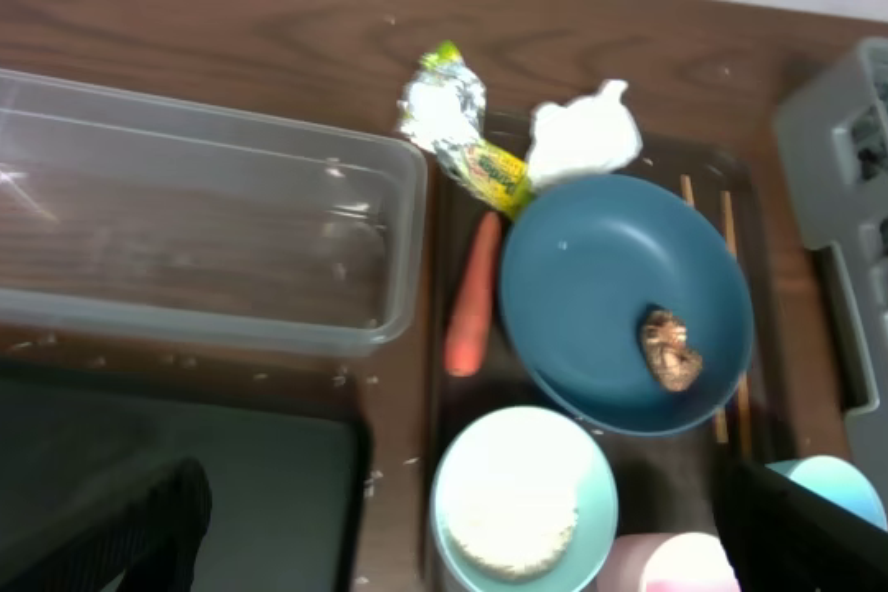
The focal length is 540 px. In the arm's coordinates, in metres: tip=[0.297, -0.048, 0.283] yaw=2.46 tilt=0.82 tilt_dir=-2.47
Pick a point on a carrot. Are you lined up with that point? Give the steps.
Carrot: at (471, 318)
Spot straight below the gripper: (366, 483)
Error right in the image ≈ 0.064 m
Error up in the image ≈ 0.113 m
Image right, in the arm's axes = (cos(yaw), sin(yaw)) = (cos(2.46), sin(2.46)) = (-0.777, 0.630)
Image up, in the arm's axes = (-sin(yaw), cos(yaw)) = (-0.630, -0.777)
Move = error right × image right + error up × image up = 0.064 × (-0.777, 0.630) + 0.113 × (-0.630, -0.777) = (-0.121, -0.047) m
Target = tip + move = (0.297, -0.048) + (-0.121, -0.047) = (0.176, -0.095) m
Length of the move = √((-0.121)² + (-0.047)²) = 0.130 m
Lined up (within 0.02 m)? 0.130 ≥ 0.02, so no
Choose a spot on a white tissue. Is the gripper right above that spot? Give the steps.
White tissue: at (584, 132)
Spot straight below the gripper: (366, 483)
Error right in the image ≈ 0.164 m
Error up in the image ≈ 0.286 m
Image right, in the arm's axes = (cos(yaw), sin(yaw)) = (cos(2.46), sin(2.46)) = (-0.777, 0.630)
Image up, in the arm's axes = (-sin(yaw), cos(yaw)) = (-0.630, -0.777)
Move = error right × image right + error up × image up = 0.164 × (-0.777, 0.630) + 0.286 × (-0.630, -0.777) = (-0.308, -0.119) m
Target = tip + move = (0.297, -0.048) + (-0.308, -0.119) = (-0.011, -0.167) m
Length of the move = √((-0.308)² + (-0.119)²) = 0.330 m
Lined up (within 0.02 m)? 0.330 ≥ 0.02, so no
